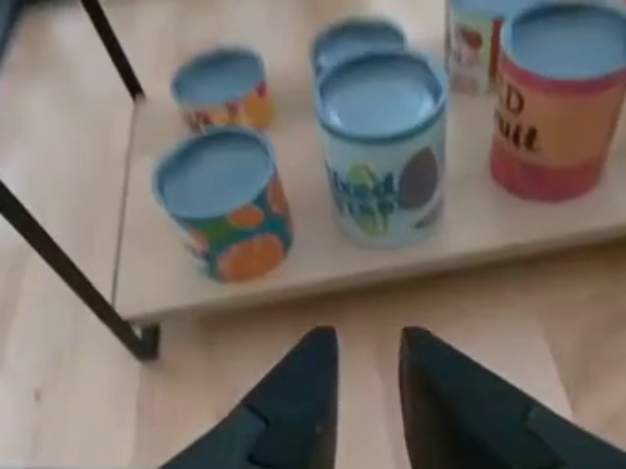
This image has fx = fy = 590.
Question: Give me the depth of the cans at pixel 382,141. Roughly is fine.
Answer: 26cm from the camera.

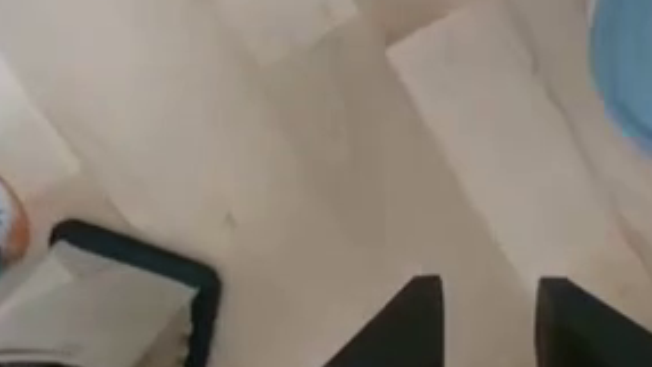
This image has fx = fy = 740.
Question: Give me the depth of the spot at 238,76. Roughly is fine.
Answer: 29cm from the camera.

